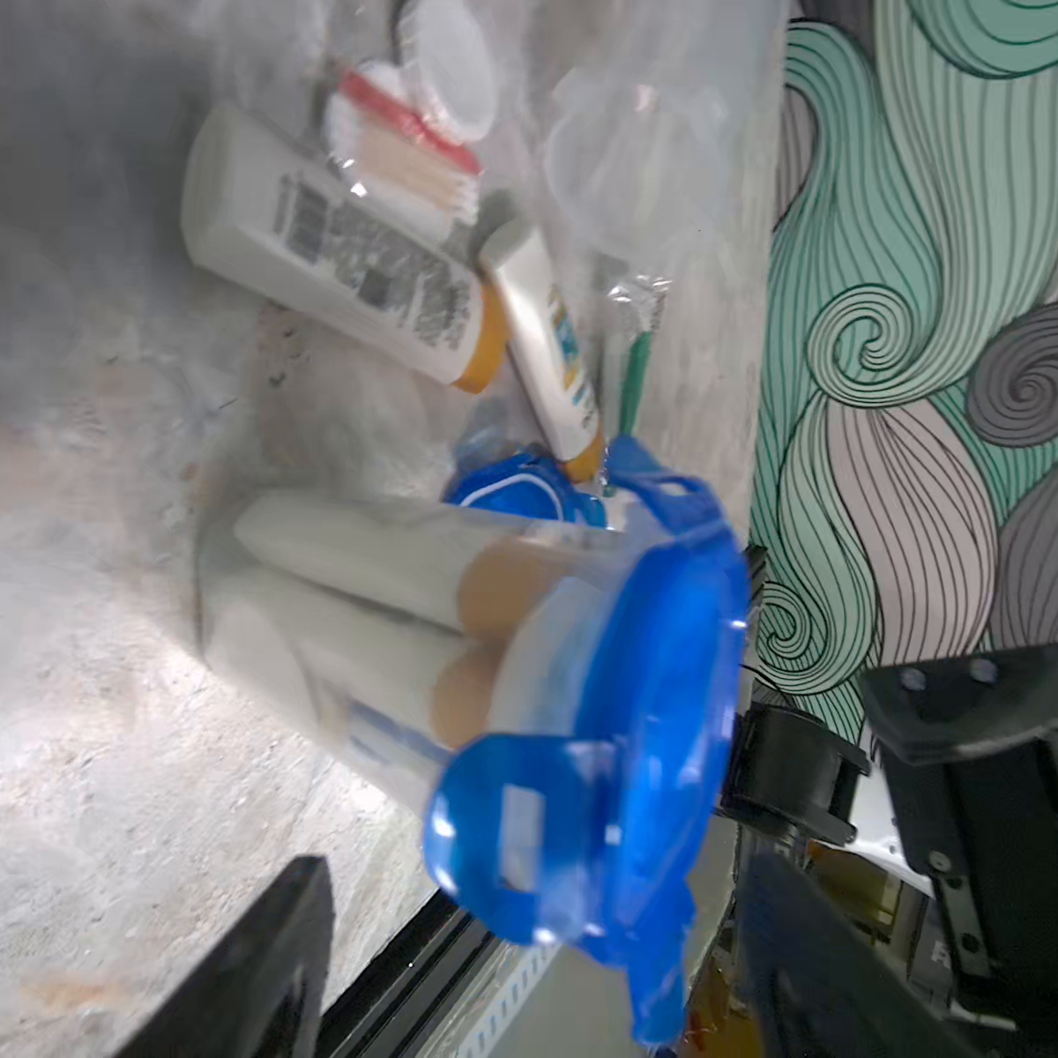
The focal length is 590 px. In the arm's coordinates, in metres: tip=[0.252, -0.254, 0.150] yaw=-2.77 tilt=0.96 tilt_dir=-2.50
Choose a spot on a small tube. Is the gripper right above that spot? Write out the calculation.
Small tube: pixel (547, 350)
Spot straight below the gripper: (535, 876)
Error right in the image ≈ 0.165 m
Error up in the image ≈ 0.085 m
Image right, in the arm's axes = (cos(yaw), sin(yaw)) = (cos(-2.77), sin(-2.77)) = (-0.932, -0.363)
Image up, in the arm's axes = (-sin(yaw), cos(yaw)) = (0.363, -0.932)
Move = error right × image right + error up × image up = 0.165 × (-0.932, -0.363) + 0.085 × (0.363, -0.932) = (-0.123, -0.139) m
New position = tip + move = (0.252, -0.254) + (-0.123, -0.139) = (0.129, -0.393) m
Length of the move = √((-0.123)² + (-0.139)²) = 0.186 m
Lined up (within 0.02 m)? 0.186 ≥ 0.02, so no
